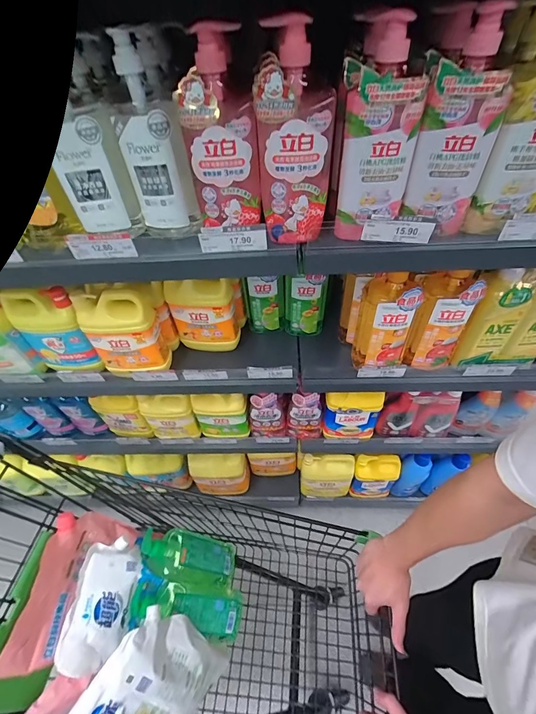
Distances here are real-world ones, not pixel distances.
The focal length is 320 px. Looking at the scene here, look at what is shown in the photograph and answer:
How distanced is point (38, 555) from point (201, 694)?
42.7cm

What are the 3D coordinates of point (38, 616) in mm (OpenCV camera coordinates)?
(-426, 482, 596)

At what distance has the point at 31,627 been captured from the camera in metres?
0.584

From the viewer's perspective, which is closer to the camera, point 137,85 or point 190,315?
point 137,85

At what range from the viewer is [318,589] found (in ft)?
2.524

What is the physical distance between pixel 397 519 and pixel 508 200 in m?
1.188

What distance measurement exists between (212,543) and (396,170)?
868 millimetres

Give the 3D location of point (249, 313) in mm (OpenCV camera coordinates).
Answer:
(-46, -112, 816)

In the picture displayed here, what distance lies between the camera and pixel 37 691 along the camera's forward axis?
1.972 feet

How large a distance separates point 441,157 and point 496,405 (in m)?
0.706

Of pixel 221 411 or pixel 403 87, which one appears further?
pixel 221 411

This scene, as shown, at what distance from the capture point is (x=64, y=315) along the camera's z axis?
0.663 meters

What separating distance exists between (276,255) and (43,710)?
882 mm

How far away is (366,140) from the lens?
1.318ft

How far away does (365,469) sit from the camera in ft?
3.548

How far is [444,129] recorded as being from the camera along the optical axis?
39.4cm

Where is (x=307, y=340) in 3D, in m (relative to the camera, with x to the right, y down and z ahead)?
(0.102, -0.041, 0.818)

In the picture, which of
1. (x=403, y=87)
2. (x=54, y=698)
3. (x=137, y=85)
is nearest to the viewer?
(x=403, y=87)

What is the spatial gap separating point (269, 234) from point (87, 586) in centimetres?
73.7

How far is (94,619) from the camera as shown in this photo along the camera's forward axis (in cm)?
60.4

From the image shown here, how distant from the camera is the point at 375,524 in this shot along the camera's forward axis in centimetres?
127.5

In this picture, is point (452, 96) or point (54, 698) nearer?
point (452, 96)

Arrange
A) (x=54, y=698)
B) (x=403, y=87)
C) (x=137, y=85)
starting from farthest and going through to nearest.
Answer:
(x=54, y=698), (x=137, y=85), (x=403, y=87)
